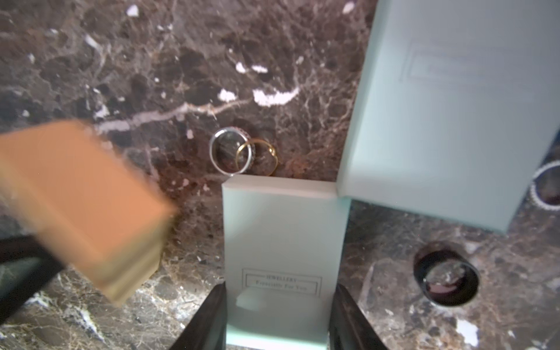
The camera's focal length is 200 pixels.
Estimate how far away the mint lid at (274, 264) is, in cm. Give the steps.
True size ~ 4.9 cm
Endpoints: (224, 260), (338, 269)
Apparent size = sqrt((338 - 224)**2 + (269 - 260)**2) = 114 px
Distance from the camera = focal length * true size / apparent size = 200 * 4.9 / 114 = 8.6 cm
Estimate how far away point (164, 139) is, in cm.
10.6
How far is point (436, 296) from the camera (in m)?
0.09
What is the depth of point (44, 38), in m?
0.11
